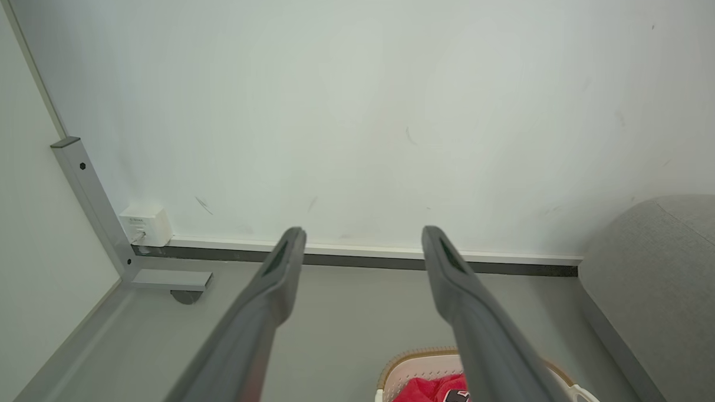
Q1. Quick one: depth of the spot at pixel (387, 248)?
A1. about 29.7 in

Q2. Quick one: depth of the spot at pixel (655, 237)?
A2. about 18.8 in

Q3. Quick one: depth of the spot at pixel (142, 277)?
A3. about 24.3 in

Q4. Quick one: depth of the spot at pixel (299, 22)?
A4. about 19.9 in

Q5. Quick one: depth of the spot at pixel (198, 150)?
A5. about 24.7 in

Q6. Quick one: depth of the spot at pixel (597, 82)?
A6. about 21.2 in

